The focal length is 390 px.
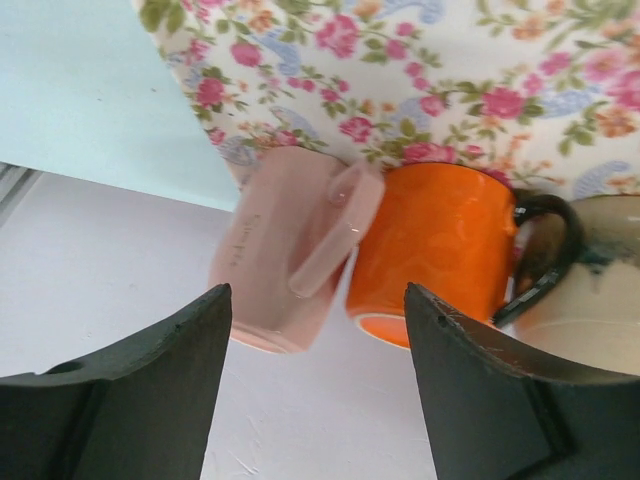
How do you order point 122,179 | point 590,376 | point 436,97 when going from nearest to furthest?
point 590,376
point 436,97
point 122,179

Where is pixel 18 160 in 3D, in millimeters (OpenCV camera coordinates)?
(-325, -88, 412)

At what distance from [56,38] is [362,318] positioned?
0.236 m

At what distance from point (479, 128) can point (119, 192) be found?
1.382ft

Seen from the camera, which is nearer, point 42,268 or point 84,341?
point 84,341

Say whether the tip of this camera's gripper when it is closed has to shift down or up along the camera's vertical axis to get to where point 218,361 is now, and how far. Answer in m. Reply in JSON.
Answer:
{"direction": "down", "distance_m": 0.021}

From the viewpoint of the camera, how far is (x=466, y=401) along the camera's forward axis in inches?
3.36

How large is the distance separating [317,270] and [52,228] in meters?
0.409

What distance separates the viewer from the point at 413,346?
0.132 meters

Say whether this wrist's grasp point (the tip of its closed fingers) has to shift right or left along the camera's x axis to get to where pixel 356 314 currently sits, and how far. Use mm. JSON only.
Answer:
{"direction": "right", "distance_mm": 20}

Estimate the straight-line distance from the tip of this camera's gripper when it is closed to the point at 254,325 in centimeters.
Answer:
6.8

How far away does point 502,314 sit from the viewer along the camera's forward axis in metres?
0.185

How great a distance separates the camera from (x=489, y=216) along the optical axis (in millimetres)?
201

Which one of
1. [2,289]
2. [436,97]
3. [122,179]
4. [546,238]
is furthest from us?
[2,289]

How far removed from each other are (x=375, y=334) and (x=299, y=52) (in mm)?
157

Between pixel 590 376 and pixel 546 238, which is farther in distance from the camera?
pixel 546 238

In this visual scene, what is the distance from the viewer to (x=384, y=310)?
7.58 inches

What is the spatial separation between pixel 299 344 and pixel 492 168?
14.0 centimetres

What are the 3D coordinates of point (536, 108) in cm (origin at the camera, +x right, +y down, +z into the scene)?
(9.0, -5.7, 16.4)

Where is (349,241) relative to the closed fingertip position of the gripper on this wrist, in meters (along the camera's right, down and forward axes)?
(0.015, -0.019, 0.048)

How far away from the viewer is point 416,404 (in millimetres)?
334

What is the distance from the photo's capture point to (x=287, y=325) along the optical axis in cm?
20.8

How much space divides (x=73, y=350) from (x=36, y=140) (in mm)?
203

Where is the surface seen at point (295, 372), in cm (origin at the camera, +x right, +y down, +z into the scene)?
(-2.5, 11.8, 35.5)

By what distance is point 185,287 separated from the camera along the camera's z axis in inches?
15.89

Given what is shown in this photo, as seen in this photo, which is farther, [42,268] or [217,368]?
[42,268]

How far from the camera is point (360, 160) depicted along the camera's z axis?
23.1 centimetres
